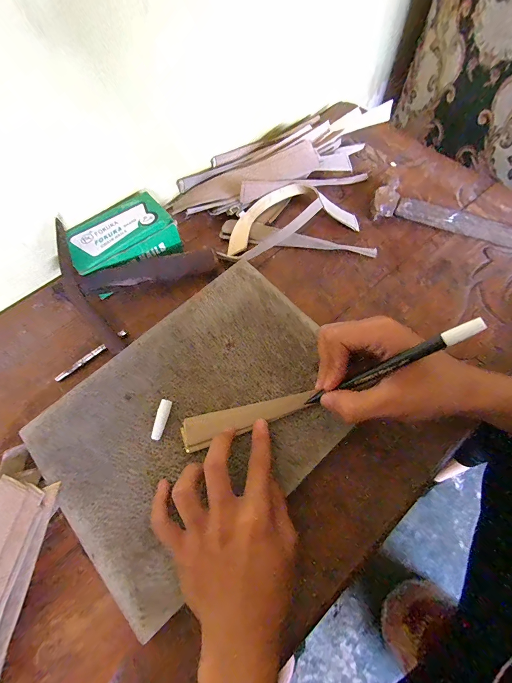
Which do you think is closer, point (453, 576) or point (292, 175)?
point (292, 175)

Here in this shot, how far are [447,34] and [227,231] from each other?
43.7 cm

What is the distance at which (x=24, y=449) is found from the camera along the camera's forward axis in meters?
0.293

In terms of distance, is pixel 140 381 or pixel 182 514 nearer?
pixel 182 514

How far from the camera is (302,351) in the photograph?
327mm

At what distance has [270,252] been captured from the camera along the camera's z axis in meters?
0.395

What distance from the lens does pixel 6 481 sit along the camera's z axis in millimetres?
269

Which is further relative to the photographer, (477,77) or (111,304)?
(477,77)

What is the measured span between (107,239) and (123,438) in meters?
0.219

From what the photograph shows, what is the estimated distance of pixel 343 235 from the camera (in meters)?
0.405

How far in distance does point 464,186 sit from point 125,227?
1.523 ft

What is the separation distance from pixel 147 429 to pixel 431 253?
1.301ft

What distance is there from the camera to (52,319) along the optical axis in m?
0.365

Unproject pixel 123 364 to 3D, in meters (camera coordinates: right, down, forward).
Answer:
(-0.139, 0.024, 0.324)

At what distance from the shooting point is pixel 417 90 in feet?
1.741

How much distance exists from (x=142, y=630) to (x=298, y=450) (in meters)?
0.180

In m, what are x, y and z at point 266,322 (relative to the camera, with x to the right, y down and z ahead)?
(0.011, -0.021, 0.344)

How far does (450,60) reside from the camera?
456 millimetres

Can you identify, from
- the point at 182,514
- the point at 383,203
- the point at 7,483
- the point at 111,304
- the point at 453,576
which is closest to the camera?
the point at 182,514

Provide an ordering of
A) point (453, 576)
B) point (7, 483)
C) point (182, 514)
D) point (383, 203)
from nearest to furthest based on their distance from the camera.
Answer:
point (182, 514), point (7, 483), point (383, 203), point (453, 576)

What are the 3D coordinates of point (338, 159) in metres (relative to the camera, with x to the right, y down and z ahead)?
(0.114, -0.249, 0.424)

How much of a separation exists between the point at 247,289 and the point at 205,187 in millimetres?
174

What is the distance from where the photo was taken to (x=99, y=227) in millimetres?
361
